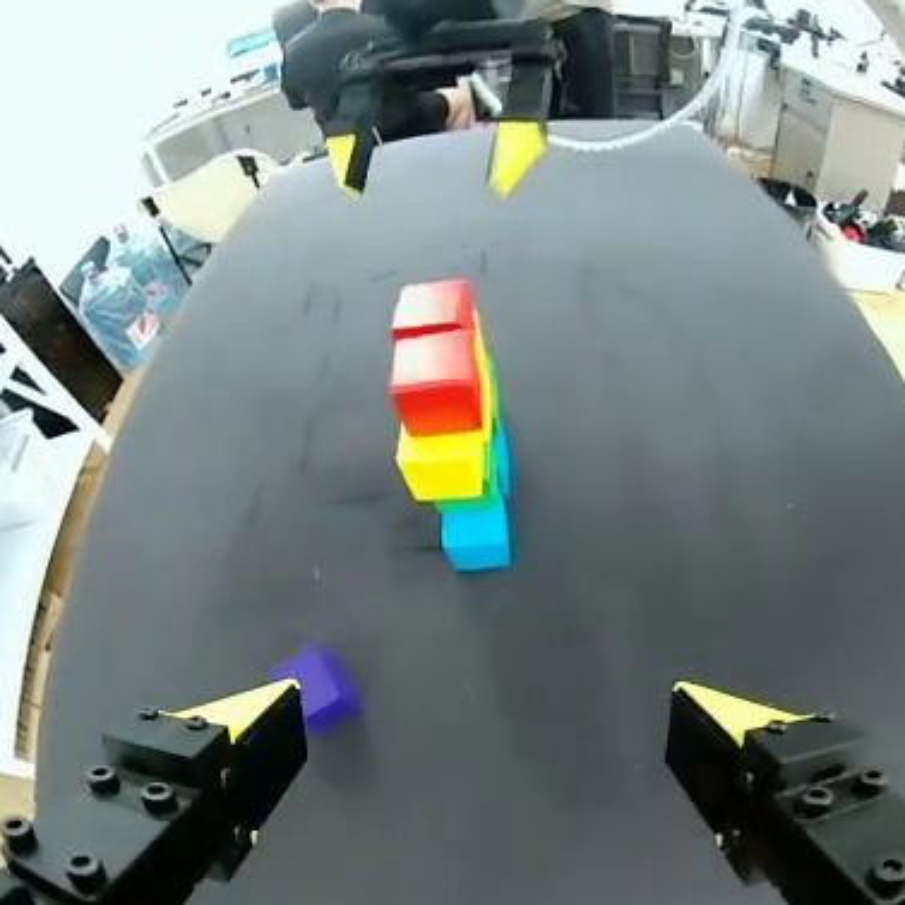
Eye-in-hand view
Q1. For a viewer looking at a mirror reflection of this photo, which item sits on the left-hand side, the blue cube @ [474, 531] or the purple cube @ [330, 699]?
A1. the blue cube

Q2. Which is nearer the left edge of the frame, the purple cube @ [330, 699] or the blue cube @ [474, 531]?
A2. the purple cube

